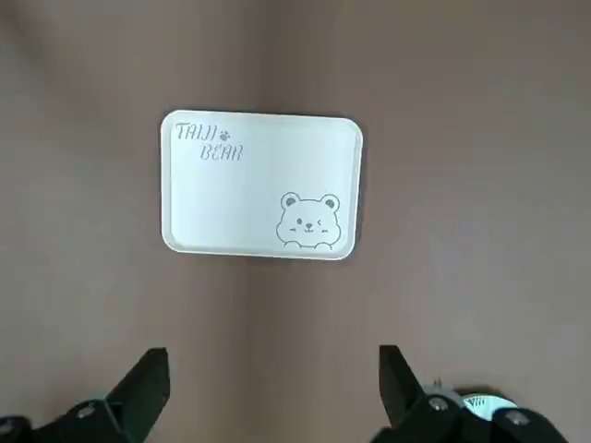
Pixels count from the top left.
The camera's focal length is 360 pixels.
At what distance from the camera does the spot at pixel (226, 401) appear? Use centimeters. Approximately 62.6 cm
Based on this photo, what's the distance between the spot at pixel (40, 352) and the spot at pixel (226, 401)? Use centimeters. Approximately 33.8 cm
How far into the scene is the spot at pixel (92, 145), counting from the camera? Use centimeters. Approximately 56.3 cm
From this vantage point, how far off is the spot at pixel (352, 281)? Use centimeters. Approximately 58.7 cm
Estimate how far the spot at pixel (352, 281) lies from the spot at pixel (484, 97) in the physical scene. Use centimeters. Approximately 35.0 cm
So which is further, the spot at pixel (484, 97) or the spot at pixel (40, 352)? The spot at pixel (40, 352)
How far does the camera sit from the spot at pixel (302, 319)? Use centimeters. Approximately 60.0 cm
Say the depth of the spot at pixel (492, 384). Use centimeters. Approximately 60.9 cm
